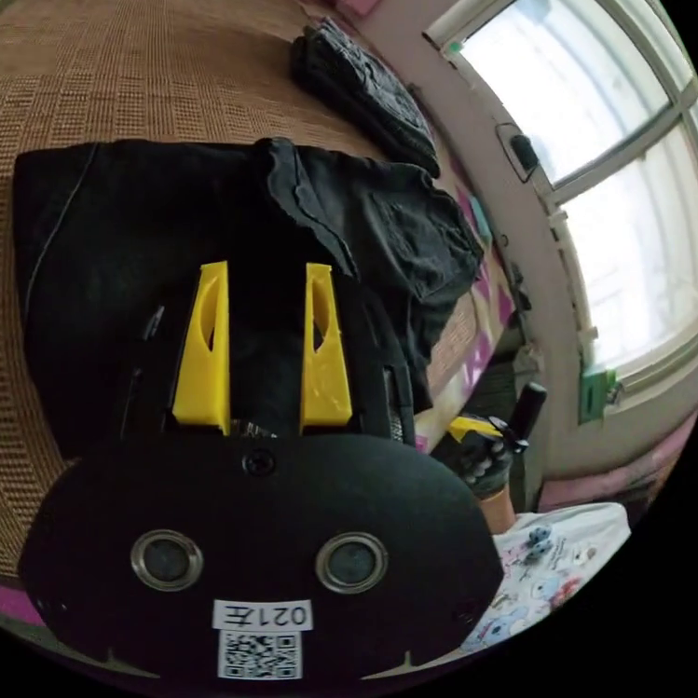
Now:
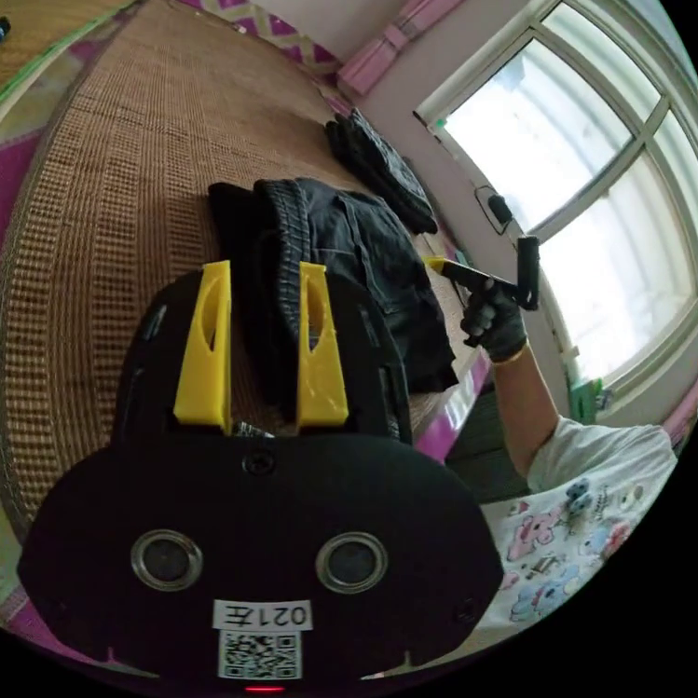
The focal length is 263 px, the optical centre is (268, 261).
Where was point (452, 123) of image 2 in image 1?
[469, 49]
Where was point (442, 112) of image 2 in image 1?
[456, 35]
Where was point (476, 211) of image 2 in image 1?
[496, 151]
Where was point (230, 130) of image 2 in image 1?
[110, 64]
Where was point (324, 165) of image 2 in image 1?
[266, 87]
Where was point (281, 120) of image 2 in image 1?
[213, 39]
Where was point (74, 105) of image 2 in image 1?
out of view
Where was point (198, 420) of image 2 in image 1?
on the gripper
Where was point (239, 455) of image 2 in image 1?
on the gripper
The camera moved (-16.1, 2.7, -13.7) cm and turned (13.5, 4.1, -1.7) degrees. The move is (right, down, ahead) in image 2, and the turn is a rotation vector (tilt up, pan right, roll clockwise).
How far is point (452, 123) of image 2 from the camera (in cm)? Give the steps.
Match in image 1: (469, 49)
Lens distortion: too large to triangulate
Estimated depth ~ 137.5 cm
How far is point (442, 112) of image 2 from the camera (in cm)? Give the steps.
Match in image 1: (456, 35)
Lens distortion: too large to triangulate
Estimated depth ~ 137.6 cm
